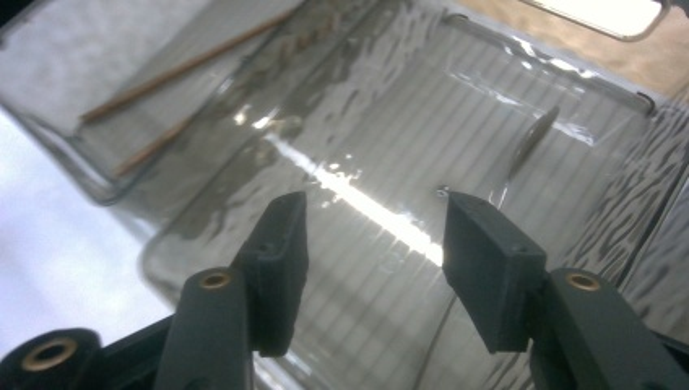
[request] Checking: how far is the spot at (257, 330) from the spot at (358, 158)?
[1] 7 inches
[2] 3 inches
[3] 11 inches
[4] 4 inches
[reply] 1
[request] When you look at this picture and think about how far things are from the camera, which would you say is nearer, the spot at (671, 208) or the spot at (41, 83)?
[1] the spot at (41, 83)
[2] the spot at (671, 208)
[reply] 2
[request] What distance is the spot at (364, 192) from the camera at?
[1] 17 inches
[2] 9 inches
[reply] 2
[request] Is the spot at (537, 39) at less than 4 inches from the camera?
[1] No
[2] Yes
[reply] 1
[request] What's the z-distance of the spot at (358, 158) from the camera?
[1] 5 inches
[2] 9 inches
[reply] 2
